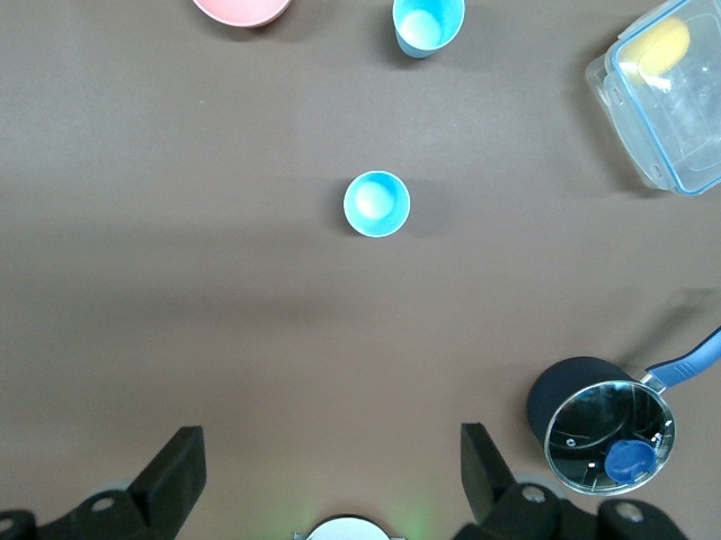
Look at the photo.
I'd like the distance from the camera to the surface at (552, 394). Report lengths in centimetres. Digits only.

59.7

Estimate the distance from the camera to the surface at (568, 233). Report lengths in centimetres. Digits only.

59.1

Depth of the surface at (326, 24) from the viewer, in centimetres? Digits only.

53.3

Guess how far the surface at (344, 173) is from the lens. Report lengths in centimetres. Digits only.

57.7

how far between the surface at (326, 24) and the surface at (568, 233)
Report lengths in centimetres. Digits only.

41.6

